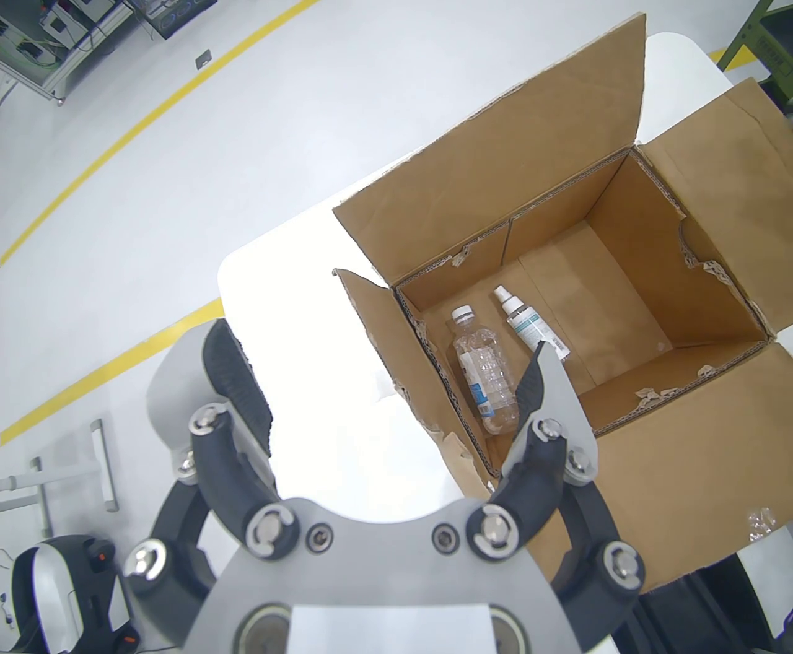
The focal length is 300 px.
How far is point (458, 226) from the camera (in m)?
0.316
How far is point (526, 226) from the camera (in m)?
0.369
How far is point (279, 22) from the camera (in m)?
1.548
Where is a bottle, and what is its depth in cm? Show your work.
Position in the image: (480, 355)
Edge pixels: (461, 307), (509, 431)
Size in the image = √((509 − 461)² + (431 − 307)²) = 133 px
True size ≈ 18.4 cm
Distance = focal length × true size / size in the image = 300 × 18.4 / 133 = 41.5 cm
